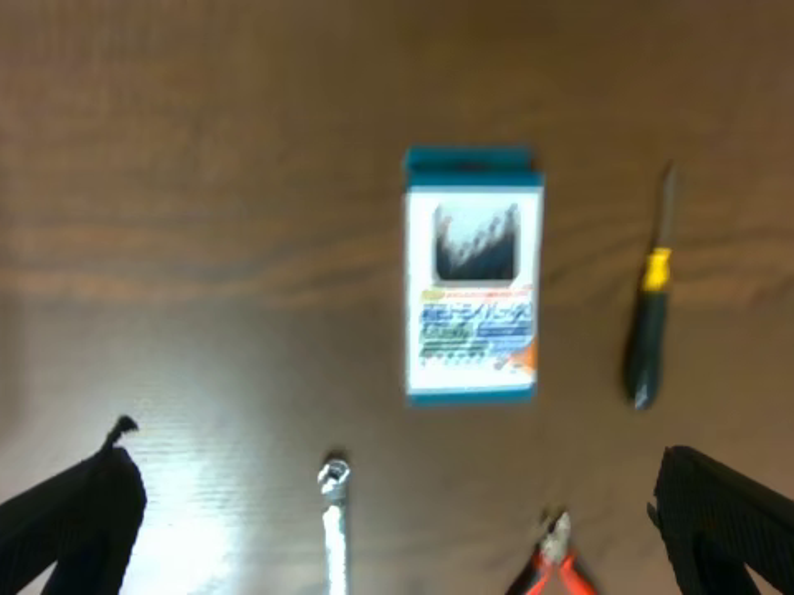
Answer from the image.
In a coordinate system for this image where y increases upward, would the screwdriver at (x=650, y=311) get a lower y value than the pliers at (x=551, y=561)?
no

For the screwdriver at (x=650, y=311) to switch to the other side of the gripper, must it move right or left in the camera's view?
left

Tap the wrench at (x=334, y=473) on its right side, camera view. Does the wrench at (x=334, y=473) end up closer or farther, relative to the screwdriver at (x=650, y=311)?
farther

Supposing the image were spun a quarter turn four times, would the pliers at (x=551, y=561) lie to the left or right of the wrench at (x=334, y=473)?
right

